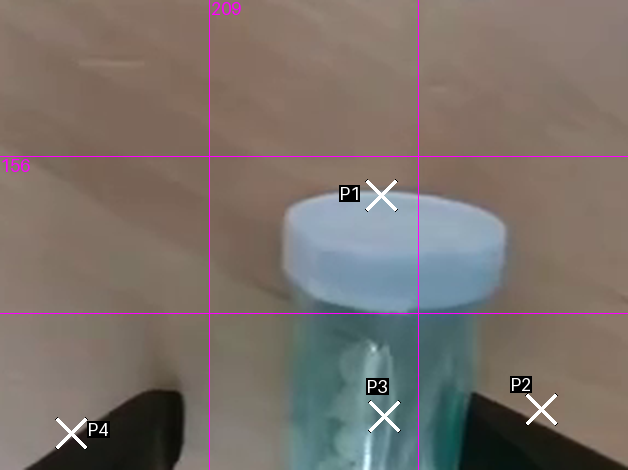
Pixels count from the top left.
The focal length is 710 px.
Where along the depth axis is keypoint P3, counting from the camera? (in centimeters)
Roughly 9.9 centimeters

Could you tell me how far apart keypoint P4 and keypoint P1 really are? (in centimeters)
Roughly 5.8 centimeters

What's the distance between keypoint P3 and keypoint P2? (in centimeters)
Roughly 3.3 centimeters

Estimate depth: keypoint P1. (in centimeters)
Roughly 10.0 centimeters

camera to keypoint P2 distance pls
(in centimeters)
Roughly 11.7 centimeters

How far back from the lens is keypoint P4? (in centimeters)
Roughly 10.1 centimeters

